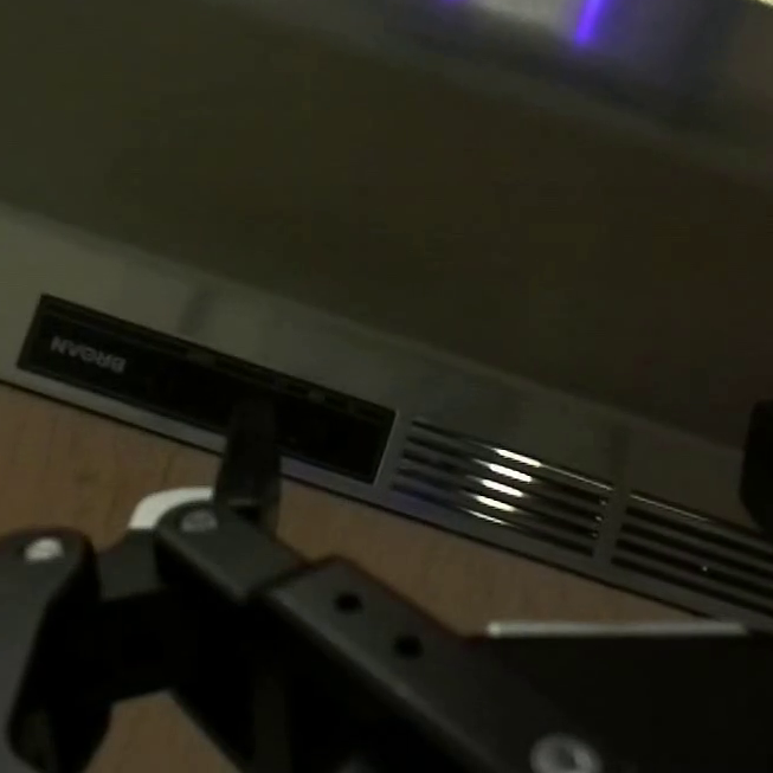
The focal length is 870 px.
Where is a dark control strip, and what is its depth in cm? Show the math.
Location: (161, 371)
Opposite edges: (28, 330), (383, 448)
Span in pixels = √((383 − 28)² + (448 − 330)²) = 374 px
Physical span ≈ 14.5 cm
Depth = focal length × physical span / span in pixels = 870 × 14.5 / 374 = 33.7 cm
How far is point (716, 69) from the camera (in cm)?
23.1
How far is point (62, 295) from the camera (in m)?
0.339
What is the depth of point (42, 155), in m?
0.302
